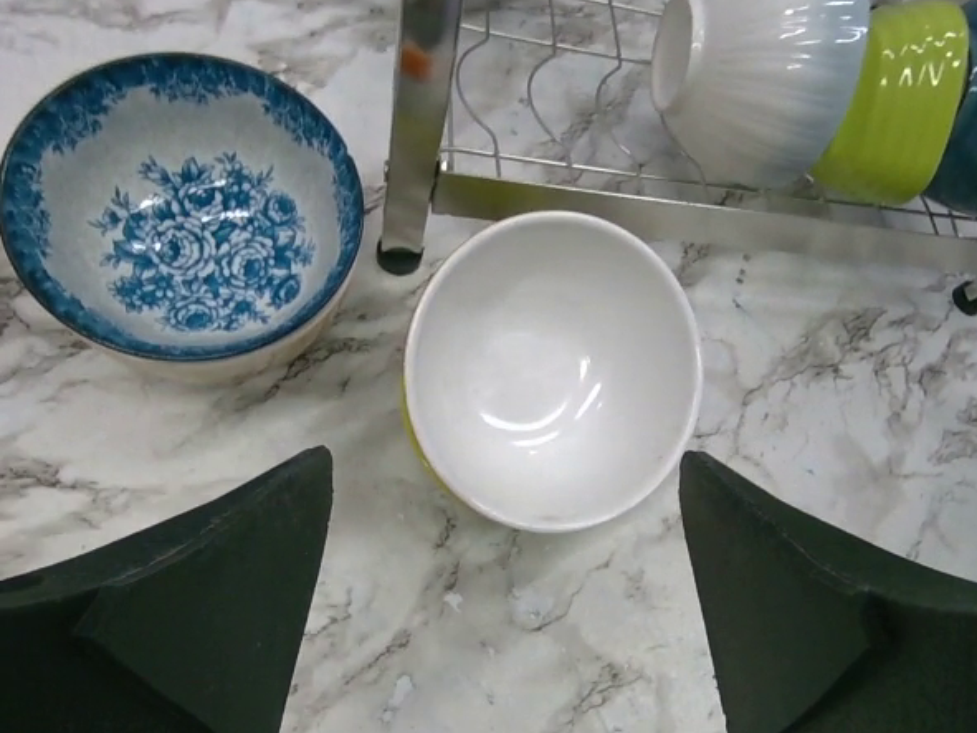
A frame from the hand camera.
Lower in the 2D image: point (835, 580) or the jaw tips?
Point (835, 580)
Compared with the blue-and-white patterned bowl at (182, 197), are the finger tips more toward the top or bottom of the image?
Bottom
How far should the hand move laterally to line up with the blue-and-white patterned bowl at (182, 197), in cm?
Left: 14.2 centimetres
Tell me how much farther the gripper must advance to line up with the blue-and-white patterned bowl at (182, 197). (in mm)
About 153 millimetres
